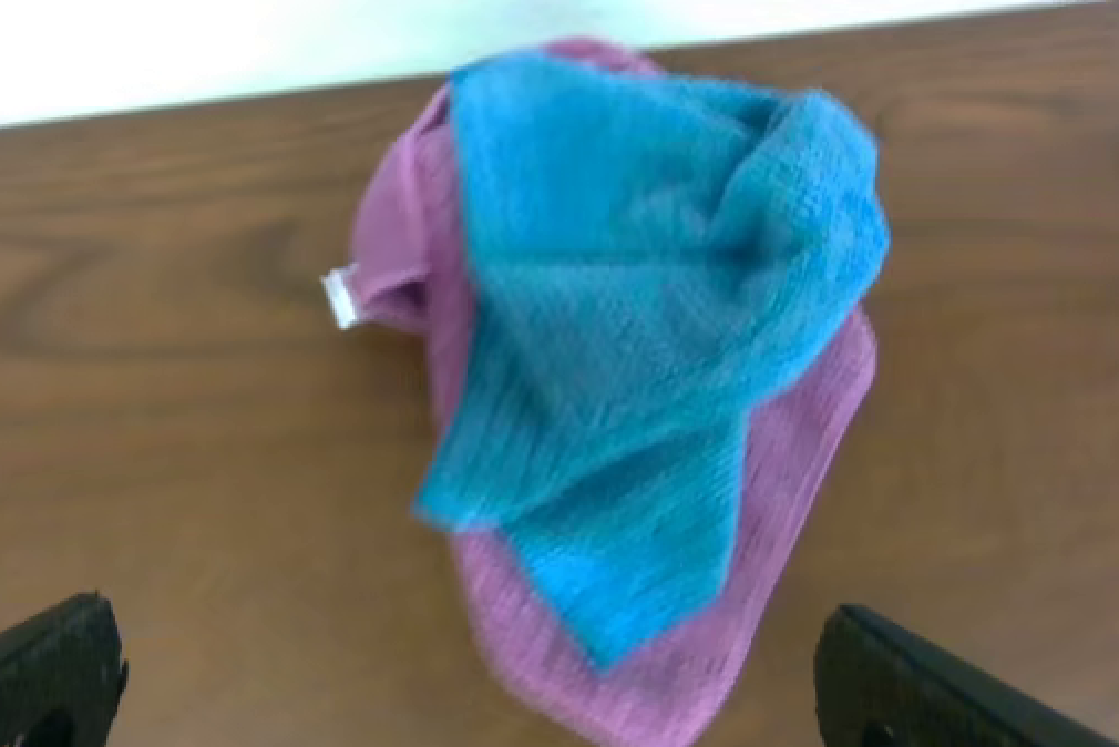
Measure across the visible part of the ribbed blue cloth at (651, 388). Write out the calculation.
True size ~ 19.4 cm
Endpoints: (630, 650), (676, 78)
Size in pixels = sqrt((676 - 630)**2 + (650 - 78)**2) = 574 px
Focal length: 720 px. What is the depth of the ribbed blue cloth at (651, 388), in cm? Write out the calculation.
Distance from the camera = focal length * true size / size in pixels = 720 * 19.4 / 574 = 24.3 cm
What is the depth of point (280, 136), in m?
0.29
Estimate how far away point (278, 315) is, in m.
0.27
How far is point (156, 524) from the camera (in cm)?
24.0
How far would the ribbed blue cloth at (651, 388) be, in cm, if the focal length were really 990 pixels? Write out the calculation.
Distance from the camera = focal length * true size / size in pixels = 990 * 19.4 / 574 = 33.5 cm
